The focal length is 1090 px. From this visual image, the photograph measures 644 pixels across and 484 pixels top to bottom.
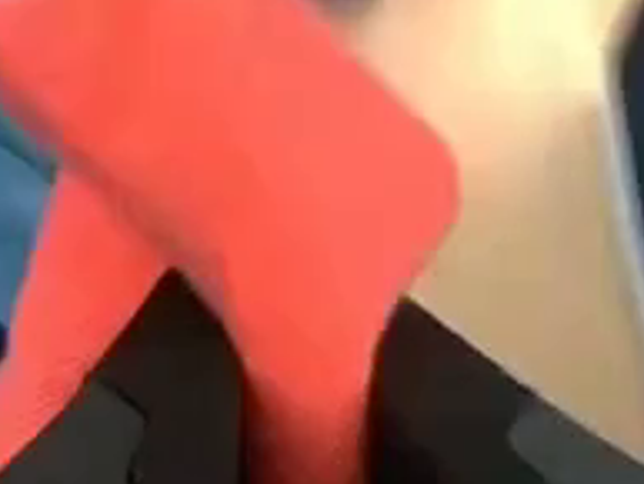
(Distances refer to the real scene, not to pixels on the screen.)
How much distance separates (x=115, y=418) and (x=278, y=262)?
21mm

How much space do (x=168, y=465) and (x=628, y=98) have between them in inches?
15.10

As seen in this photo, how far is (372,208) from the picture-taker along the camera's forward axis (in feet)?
0.30

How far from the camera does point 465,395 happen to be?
78 mm

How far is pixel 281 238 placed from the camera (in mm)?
87

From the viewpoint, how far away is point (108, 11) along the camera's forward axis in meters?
0.09

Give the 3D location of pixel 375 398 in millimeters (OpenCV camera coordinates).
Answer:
(3, 11, 81)

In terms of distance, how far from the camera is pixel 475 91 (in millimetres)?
456

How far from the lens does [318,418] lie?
0.276 ft

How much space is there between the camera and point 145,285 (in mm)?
97

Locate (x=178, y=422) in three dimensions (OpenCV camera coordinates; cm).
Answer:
(-0.9, 1.1, 7.0)

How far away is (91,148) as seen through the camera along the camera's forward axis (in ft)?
0.29

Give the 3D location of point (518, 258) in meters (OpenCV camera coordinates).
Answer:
(0.072, 0.005, 0.422)

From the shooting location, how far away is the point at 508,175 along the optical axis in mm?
439

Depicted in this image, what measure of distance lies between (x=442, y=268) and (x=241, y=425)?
13.54 inches
